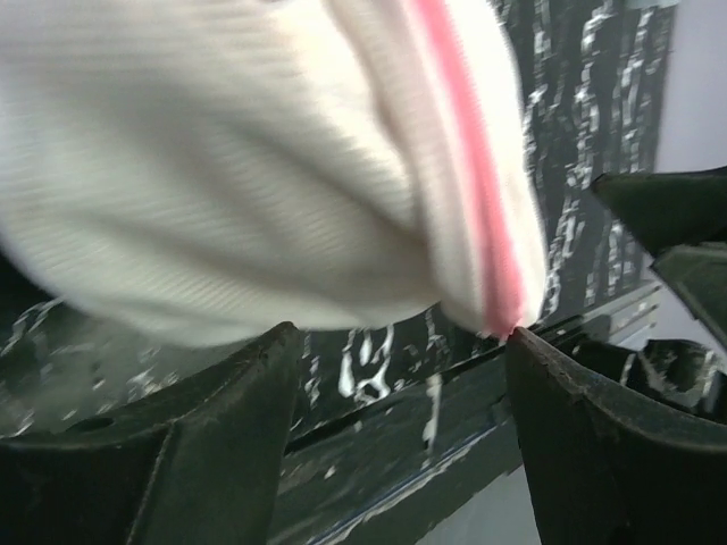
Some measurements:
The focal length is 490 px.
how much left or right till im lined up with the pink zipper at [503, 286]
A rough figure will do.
right by 28 mm
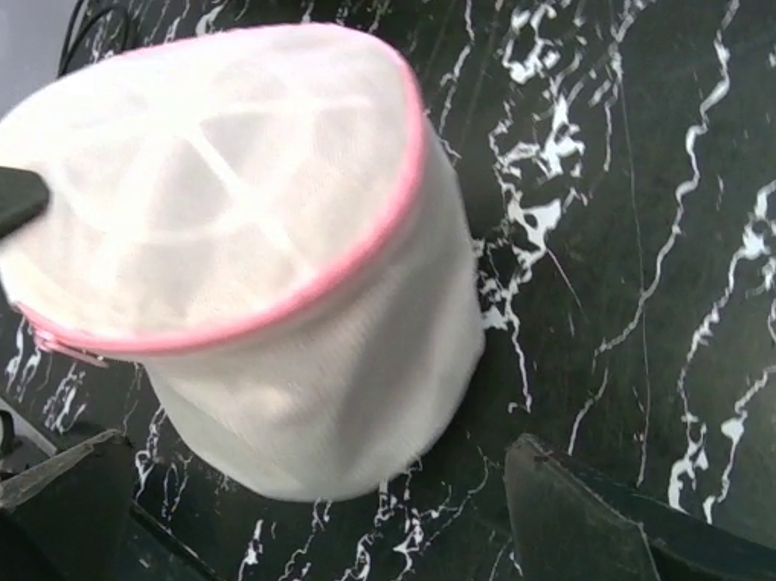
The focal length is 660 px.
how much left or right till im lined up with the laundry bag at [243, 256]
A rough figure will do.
left by 25 mm
